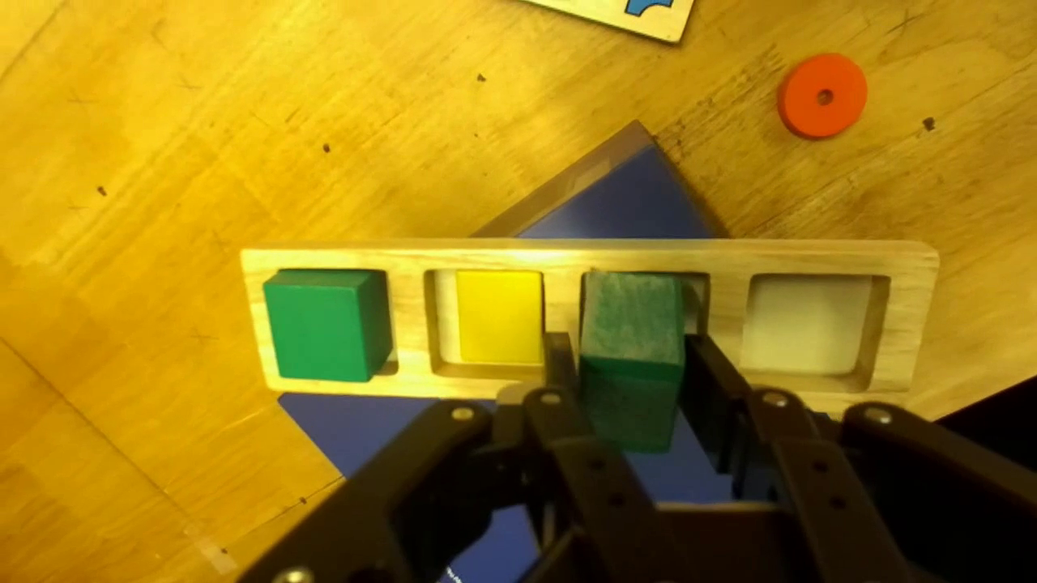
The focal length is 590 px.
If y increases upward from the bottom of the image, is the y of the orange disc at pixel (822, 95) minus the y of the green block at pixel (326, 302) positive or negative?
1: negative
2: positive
2
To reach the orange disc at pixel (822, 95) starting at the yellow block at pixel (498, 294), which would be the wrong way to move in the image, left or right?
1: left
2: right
1
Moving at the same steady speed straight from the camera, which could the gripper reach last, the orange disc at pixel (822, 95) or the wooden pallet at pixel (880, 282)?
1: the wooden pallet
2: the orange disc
2
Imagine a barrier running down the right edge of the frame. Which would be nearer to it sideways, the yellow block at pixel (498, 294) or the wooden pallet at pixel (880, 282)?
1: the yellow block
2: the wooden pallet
2
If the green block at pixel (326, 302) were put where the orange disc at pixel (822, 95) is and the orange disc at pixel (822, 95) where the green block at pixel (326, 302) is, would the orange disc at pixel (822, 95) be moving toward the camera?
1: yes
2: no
1
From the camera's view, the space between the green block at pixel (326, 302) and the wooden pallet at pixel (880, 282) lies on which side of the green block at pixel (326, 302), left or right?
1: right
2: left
1
